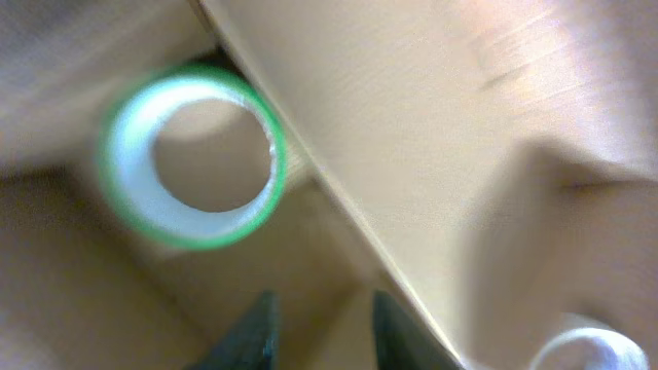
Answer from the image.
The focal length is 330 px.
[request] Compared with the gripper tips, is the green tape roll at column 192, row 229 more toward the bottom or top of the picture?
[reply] top
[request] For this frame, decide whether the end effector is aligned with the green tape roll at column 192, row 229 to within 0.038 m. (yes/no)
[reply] no
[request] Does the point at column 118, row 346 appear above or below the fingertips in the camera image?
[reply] below
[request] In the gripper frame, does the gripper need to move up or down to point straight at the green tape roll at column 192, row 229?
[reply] down
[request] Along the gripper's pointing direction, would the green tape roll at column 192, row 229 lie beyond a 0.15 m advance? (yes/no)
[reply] no
